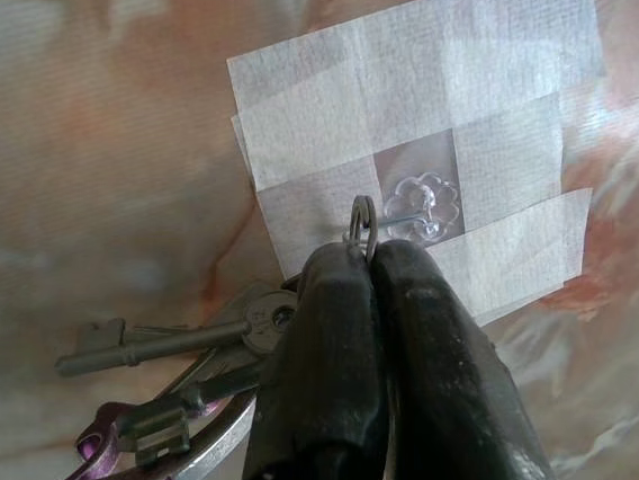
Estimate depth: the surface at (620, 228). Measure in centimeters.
around 16.6cm

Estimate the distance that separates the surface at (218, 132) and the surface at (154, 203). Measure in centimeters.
around 2.8cm

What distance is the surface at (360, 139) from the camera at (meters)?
around 0.135m

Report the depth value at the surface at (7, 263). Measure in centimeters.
around 12.9cm

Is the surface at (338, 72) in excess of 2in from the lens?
yes

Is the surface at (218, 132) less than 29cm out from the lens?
yes

